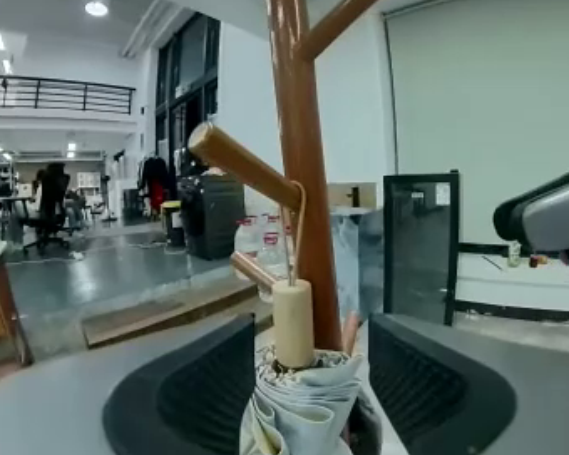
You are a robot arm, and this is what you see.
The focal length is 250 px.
- The spot at pixel (526,106) — depth? Report lengths in feet. Roughly is fine.
- Approximately 4 ft.
- Who's closer to the camera, the spot at pixel (201,206) or the handle @ (293,325)?
- The handle @ (293,325).
- What distance is the spot at pixel (410,29) from the camera at? Report lengths in feet. Roughly is fine.
- Approximately 5 ft.
